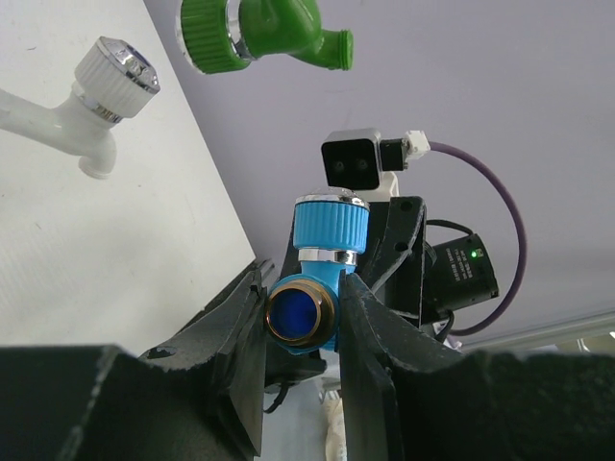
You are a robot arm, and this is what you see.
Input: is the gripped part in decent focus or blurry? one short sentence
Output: It's reasonably sharp, with its ribbing clearly visible.
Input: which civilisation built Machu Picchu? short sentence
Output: The Inca built Machu Picchu in the 15th century.
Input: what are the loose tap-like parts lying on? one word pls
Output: Table
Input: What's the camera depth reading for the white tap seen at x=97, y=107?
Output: ~0.203 metres.
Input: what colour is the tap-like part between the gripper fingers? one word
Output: Blue
